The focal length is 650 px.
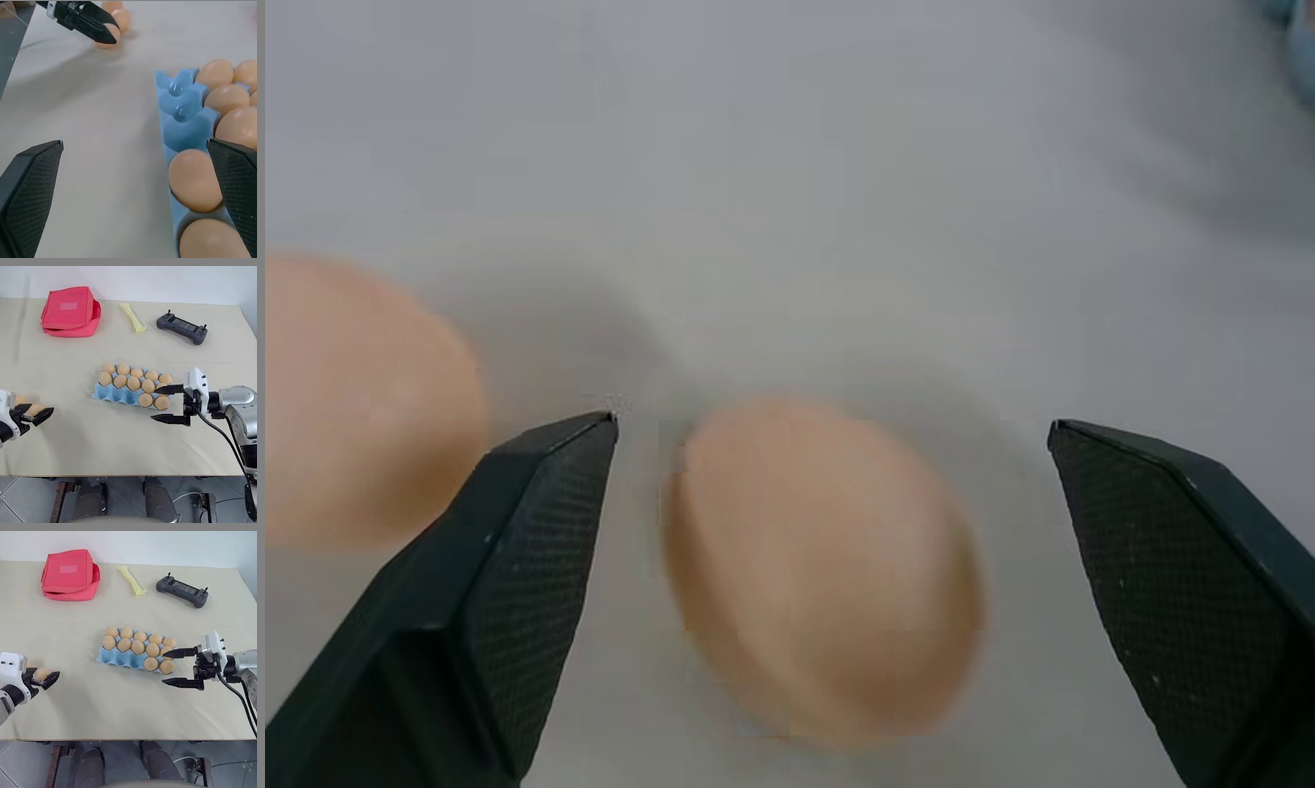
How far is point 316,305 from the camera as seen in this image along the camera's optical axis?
92 mm

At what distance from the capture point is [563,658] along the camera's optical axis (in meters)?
0.078

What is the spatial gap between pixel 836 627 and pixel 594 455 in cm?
4.0

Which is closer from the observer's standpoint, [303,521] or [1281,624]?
[1281,624]

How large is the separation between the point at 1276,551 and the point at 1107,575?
0.025 m

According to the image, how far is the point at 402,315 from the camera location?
9.7cm

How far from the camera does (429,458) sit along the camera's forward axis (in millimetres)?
91

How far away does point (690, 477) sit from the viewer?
0.089 m

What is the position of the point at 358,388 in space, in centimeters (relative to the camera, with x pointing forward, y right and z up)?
(8.8, -6.0, 0.1)

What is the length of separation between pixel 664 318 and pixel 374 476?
0.199 ft

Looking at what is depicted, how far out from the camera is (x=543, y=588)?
7.1 cm

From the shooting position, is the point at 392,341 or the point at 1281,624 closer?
the point at 1281,624

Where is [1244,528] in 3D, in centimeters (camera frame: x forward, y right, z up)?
(6.4, 4.6, -1.3)

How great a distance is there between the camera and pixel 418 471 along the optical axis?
0.090m

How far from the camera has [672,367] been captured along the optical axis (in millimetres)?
125

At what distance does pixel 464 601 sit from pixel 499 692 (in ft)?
0.037

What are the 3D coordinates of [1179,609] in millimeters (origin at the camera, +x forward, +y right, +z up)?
(70, 43, -23)

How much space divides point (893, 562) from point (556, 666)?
4.4cm

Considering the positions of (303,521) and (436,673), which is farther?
(303,521)

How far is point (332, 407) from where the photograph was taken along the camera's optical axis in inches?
3.39

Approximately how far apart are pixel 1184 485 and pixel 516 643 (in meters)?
0.073
